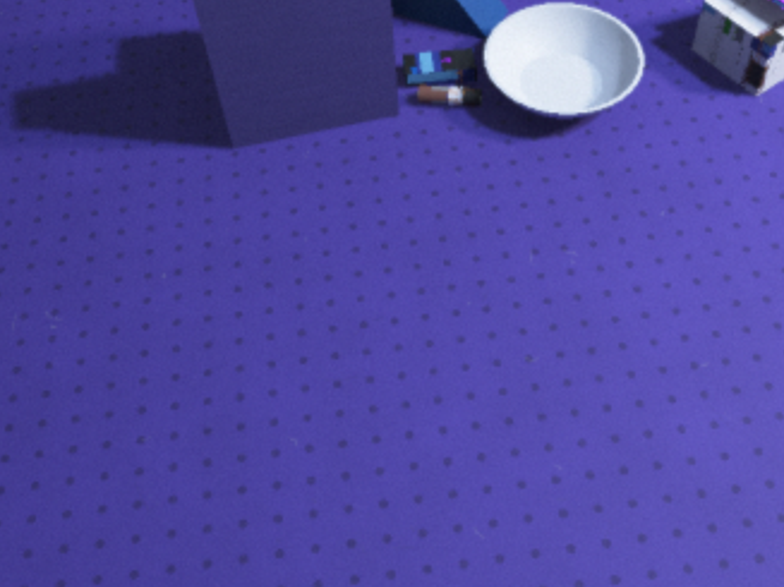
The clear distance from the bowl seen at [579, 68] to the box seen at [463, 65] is 0.5 inches.
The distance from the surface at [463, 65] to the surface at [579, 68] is 3.7 inches.
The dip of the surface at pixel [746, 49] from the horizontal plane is 89°.
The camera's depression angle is 57°.
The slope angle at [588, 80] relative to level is 2°.
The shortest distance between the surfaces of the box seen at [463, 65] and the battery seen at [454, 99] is 0.3 inches.
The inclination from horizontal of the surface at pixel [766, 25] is 1°.
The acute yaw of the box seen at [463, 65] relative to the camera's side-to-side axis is 5°.
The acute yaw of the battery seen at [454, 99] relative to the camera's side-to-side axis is 7°.
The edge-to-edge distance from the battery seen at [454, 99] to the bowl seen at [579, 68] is 0.5 inches.
